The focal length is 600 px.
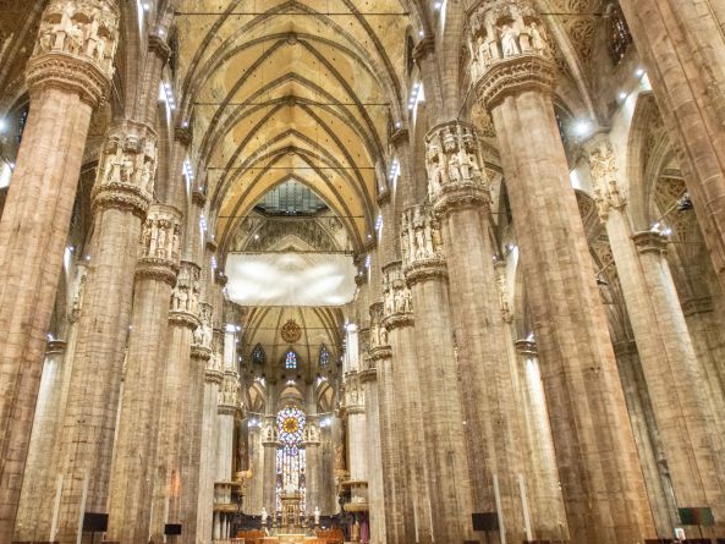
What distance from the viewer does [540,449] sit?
23.8 m

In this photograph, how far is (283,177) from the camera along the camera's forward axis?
126 feet

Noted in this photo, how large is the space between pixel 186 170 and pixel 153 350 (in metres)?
9.22

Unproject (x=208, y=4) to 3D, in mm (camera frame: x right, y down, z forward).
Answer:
(-6406, -11148, 23735)

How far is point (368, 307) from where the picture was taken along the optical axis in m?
33.1

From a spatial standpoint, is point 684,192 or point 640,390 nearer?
point 684,192

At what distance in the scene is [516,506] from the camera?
14981 mm

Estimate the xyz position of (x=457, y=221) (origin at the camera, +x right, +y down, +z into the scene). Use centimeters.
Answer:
(258, -142, 1706)

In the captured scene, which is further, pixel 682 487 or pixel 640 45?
pixel 682 487

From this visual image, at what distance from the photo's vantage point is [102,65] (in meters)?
11.9

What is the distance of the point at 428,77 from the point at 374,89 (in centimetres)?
871

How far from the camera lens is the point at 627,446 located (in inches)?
392

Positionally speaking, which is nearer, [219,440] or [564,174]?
[564,174]

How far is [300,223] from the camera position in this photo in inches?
1771

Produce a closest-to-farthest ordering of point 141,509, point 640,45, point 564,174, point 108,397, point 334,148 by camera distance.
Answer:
point 640,45
point 564,174
point 108,397
point 141,509
point 334,148

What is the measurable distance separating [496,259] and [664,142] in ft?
33.1

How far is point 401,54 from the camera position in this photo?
24612 millimetres

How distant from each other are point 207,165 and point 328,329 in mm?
27149

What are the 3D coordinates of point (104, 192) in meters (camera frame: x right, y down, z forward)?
(-6.93, -2.13, 15.29)

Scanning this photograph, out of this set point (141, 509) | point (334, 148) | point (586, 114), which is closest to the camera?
point (141, 509)

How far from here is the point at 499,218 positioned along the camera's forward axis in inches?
1097

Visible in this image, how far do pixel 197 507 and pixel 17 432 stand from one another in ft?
65.8

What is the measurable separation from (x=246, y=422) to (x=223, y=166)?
2590 centimetres
